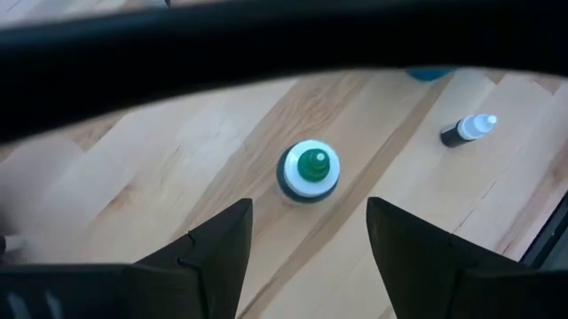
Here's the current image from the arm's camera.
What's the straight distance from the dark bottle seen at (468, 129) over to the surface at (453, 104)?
4.7 cm.

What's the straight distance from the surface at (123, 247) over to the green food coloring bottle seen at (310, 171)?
17.7 cm.

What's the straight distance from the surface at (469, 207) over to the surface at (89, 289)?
26.7 cm.

